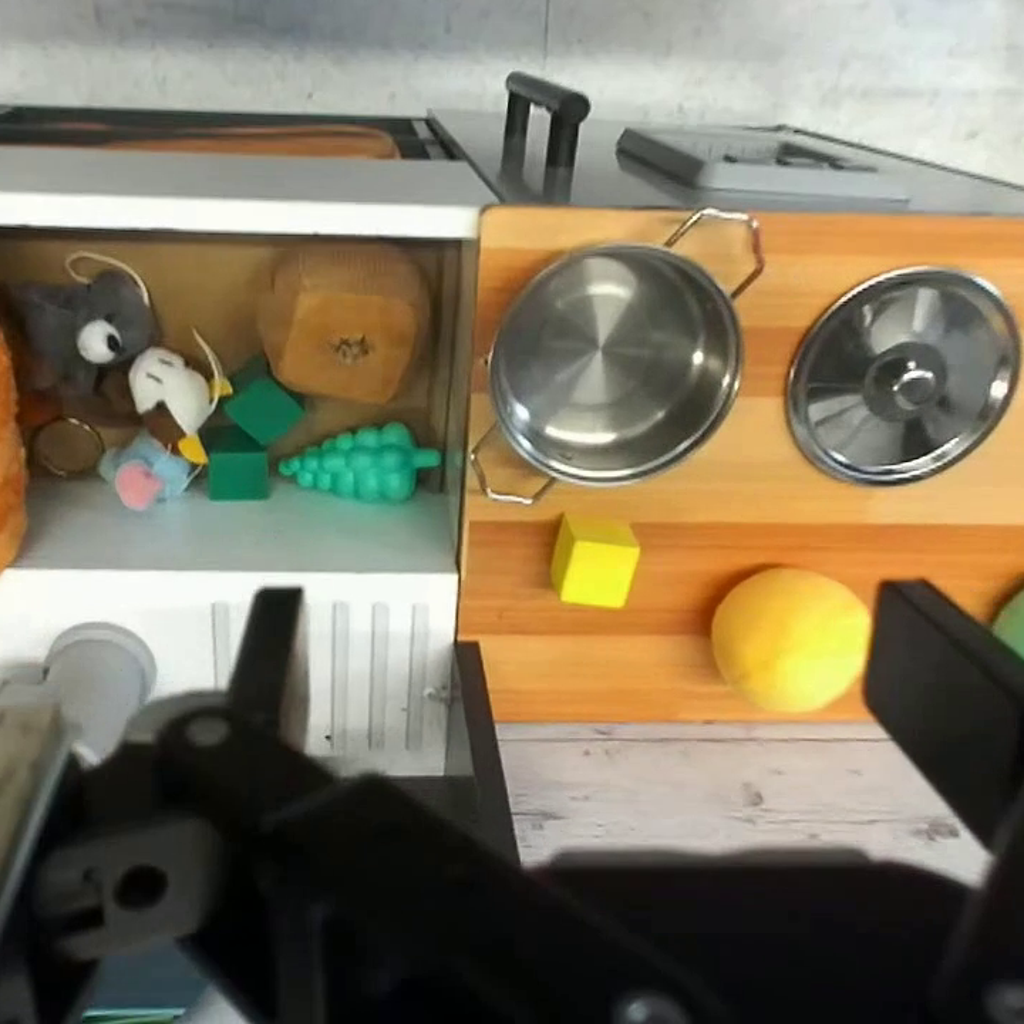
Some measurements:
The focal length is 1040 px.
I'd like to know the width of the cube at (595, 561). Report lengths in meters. Close to 0.036 meters.
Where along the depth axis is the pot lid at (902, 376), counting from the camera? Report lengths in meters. Roughly 0.432 meters.
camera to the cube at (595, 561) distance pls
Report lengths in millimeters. About 438 millimeters.
